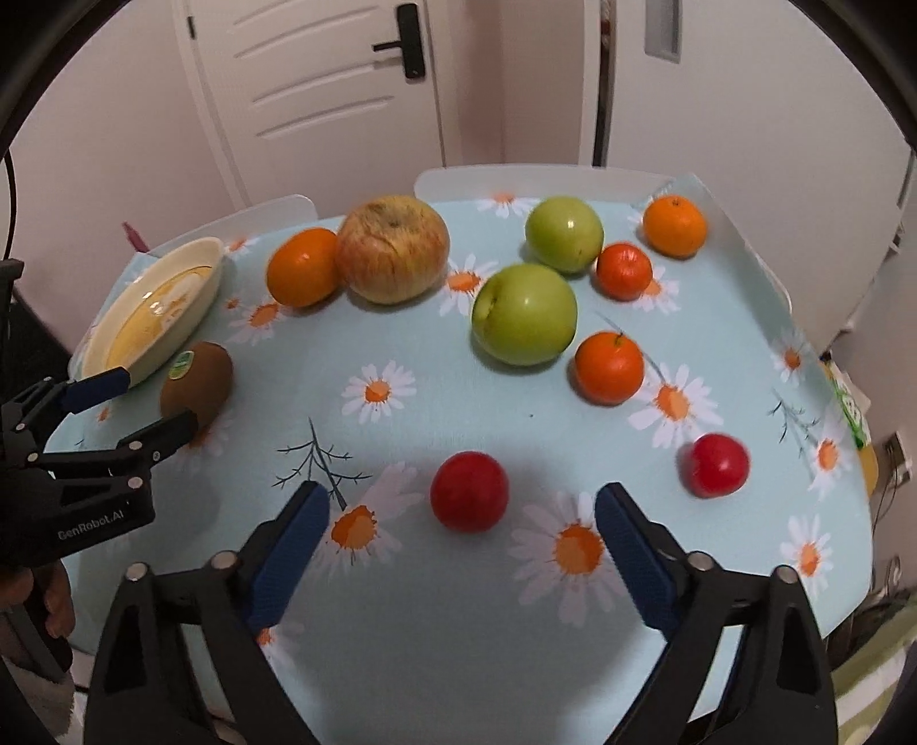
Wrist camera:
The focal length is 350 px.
Q: Suppose a tracker confused the two and placed the small red fruit located at (469, 492) at the kiwi's location. In the image, is its error toward the left or right?
A: left
Q: From the camera's view, is the claim 'the small red fruit located at (469, 492) is not left of the kiwi' mistaken?
A: no
